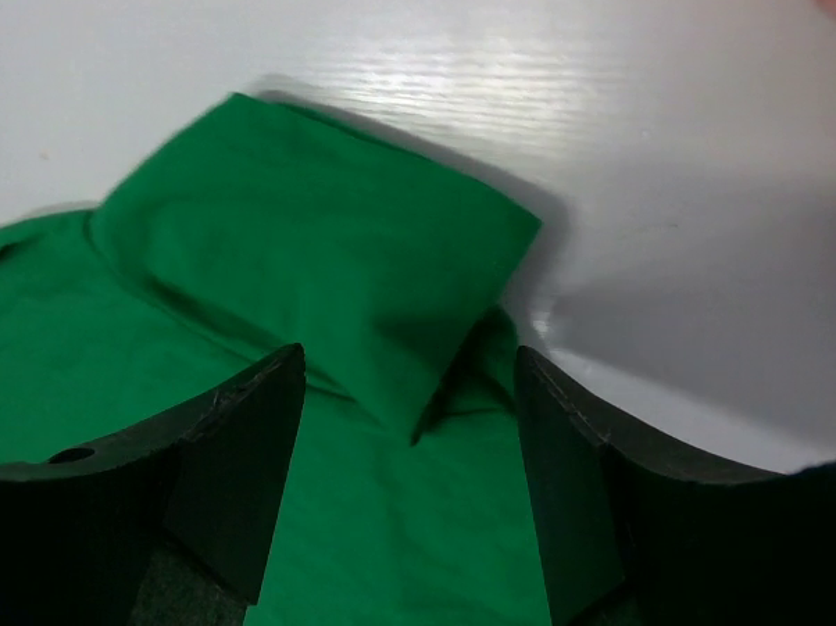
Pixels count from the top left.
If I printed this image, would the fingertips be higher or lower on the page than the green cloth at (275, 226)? Lower.
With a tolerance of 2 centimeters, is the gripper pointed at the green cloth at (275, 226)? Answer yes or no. No.
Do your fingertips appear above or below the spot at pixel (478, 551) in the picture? Above.
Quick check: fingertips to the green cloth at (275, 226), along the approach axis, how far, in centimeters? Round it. 5
